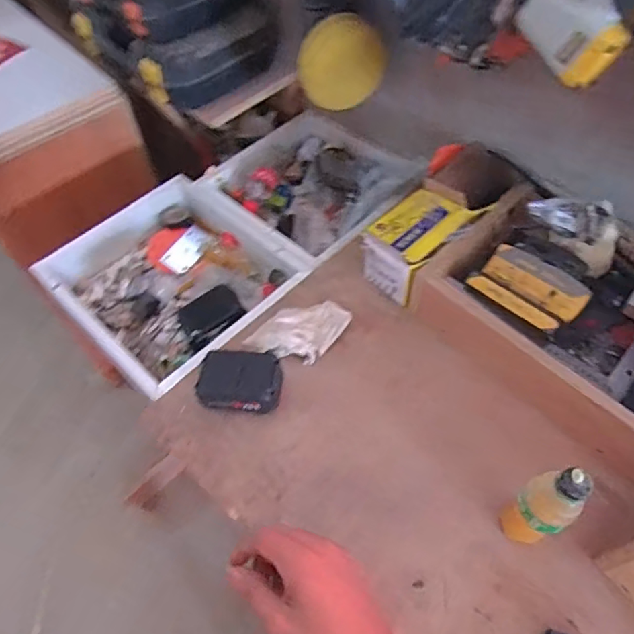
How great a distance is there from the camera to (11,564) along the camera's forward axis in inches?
53.96

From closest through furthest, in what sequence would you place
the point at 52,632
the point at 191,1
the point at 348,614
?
1. the point at 348,614
2. the point at 191,1
3. the point at 52,632

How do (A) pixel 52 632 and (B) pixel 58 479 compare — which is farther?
(B) pixel 58 479

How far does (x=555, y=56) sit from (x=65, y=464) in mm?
1622

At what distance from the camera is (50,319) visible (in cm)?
163.6

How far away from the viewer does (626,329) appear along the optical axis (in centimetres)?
72.9

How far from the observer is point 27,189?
1.05 m

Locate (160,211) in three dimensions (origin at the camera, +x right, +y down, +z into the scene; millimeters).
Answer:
(-317, -213, 1035)

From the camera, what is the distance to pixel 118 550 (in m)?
1.37

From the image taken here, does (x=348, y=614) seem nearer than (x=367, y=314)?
Yes

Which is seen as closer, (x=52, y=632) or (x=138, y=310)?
(x=138, y=310)

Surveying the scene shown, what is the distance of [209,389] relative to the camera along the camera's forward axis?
71.2 centimetres

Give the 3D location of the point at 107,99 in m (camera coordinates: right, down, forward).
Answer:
(-0.438, -0.454, 1.067)

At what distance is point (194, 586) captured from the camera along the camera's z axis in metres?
1.35

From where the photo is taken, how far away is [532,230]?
824 mm

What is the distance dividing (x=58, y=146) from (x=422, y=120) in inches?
28.83

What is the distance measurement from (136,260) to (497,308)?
0.70 m

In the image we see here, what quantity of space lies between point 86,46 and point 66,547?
1259 millimetres

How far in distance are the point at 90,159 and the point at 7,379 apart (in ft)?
2.95

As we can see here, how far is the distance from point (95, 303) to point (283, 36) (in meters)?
0.63

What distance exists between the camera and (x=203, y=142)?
1400mm

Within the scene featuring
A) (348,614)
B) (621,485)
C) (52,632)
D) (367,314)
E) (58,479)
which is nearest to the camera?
(348,614)

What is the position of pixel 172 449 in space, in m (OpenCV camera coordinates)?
(-0.199, 0.183, 0.703)
